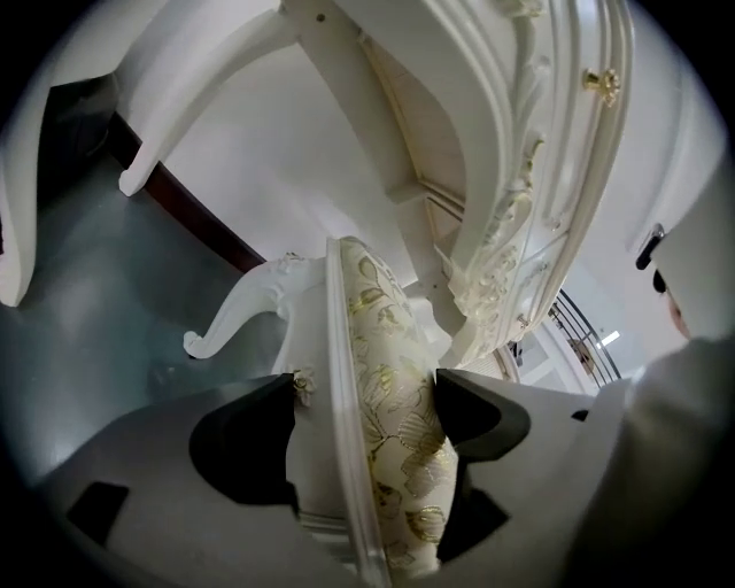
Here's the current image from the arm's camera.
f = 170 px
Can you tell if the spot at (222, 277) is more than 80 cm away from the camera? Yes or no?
No
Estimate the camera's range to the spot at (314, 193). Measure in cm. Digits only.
43.4
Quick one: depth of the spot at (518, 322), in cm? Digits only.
30.9
